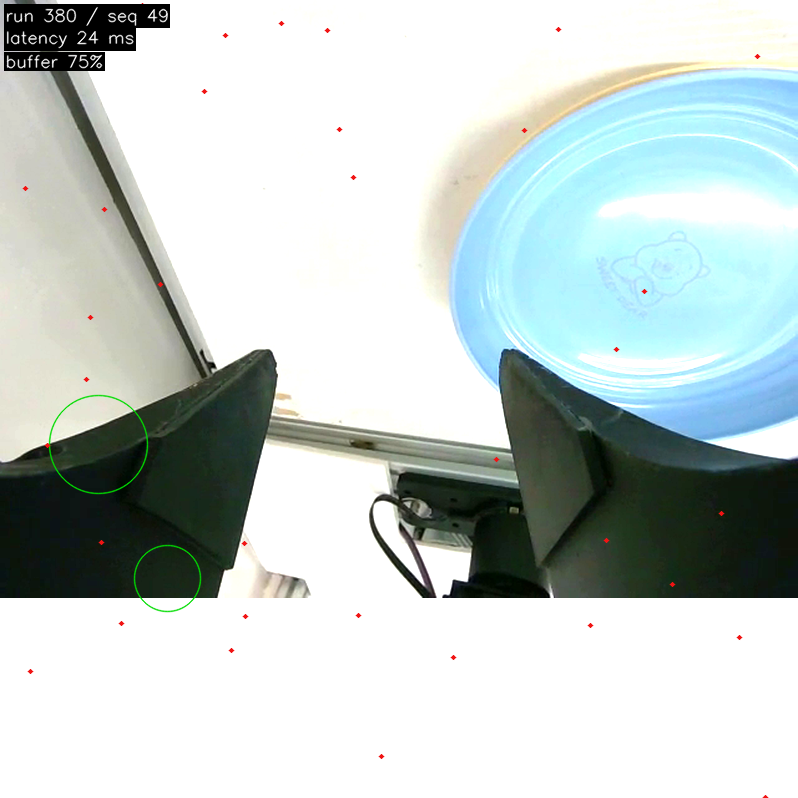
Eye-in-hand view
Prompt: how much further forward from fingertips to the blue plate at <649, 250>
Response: Looks like 8.5 centimeters.

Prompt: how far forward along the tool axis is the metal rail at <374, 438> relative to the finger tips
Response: 8.5 centimeters or so.

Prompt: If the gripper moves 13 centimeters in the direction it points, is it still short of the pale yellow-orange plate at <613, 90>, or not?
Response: no

